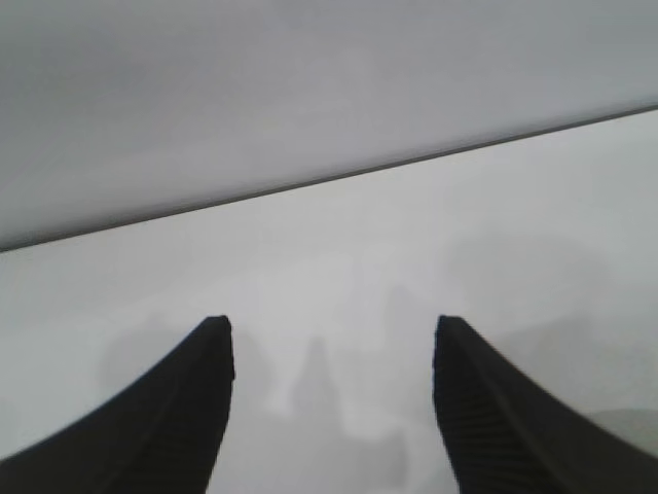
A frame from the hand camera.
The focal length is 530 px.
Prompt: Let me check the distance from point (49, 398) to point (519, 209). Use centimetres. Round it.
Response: 29 cm

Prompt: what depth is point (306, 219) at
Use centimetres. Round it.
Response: 32 cm

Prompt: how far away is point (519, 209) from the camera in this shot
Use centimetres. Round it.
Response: 34 cm

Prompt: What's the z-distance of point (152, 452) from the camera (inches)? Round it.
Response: 3 in

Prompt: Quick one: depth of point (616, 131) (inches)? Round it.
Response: 15 in

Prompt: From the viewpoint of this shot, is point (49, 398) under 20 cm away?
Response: no

